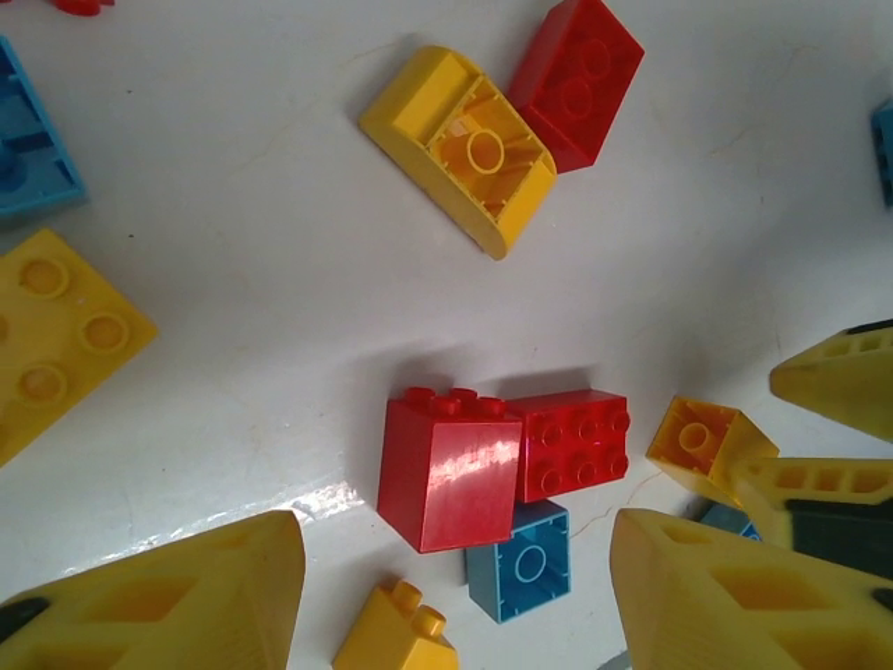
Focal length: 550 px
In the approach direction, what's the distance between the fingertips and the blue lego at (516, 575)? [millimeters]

62 mm

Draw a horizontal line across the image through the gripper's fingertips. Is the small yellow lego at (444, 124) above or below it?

above

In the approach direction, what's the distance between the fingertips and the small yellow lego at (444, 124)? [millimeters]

96 mm

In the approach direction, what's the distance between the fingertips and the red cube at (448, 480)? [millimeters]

53 mm

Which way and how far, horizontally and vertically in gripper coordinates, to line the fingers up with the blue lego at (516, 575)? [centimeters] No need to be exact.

right: 2 cm and down: 8 cm

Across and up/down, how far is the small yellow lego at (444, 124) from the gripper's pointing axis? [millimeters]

left: 3 mm and up: 58 mm

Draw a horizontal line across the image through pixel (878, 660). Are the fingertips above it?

yes

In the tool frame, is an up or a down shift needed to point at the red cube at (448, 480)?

down

